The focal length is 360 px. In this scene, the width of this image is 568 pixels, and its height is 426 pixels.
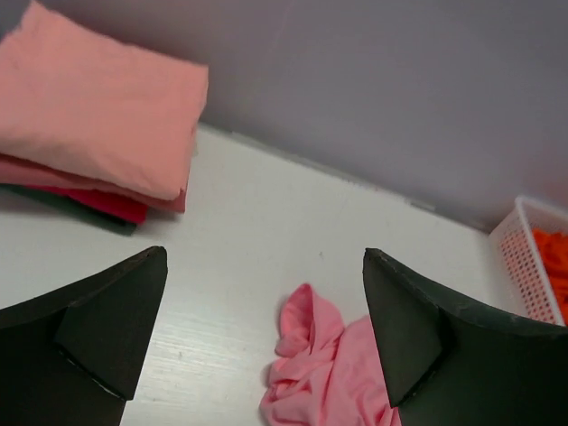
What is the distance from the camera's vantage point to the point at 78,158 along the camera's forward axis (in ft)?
1.186

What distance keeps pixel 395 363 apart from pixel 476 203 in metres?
0.754

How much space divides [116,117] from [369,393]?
449 mm

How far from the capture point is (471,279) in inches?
27.28

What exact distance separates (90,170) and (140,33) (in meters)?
0.250

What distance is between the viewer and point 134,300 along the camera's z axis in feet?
0.382

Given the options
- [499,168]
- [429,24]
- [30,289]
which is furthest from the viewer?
[499,168]

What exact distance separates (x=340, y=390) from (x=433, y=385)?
38.7 centimetres

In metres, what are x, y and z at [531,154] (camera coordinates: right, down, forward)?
(0.441, -0.104, 0.636)

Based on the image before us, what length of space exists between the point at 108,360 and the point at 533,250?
745 millimetres

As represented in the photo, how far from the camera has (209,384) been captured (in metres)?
0.405

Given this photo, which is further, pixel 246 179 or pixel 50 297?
pixel 246 179

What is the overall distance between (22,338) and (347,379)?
1.425 ft

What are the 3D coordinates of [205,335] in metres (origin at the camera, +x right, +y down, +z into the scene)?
(-0.096, 0.150, 0.430)

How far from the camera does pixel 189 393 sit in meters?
0.392

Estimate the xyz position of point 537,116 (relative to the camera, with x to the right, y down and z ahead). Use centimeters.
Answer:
(40.5, -15.3, 57.0)

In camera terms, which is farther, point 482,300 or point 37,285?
point 482,300

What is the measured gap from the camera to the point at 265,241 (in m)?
0.535

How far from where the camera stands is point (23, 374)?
6.6 centimetres

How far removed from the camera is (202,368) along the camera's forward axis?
0.410 m

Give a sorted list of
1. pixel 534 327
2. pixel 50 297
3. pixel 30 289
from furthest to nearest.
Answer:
pixel 30 289
pixel 50 297
pixel 534 327

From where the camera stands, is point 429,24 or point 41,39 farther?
point 429,24

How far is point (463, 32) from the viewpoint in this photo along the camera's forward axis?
468mm
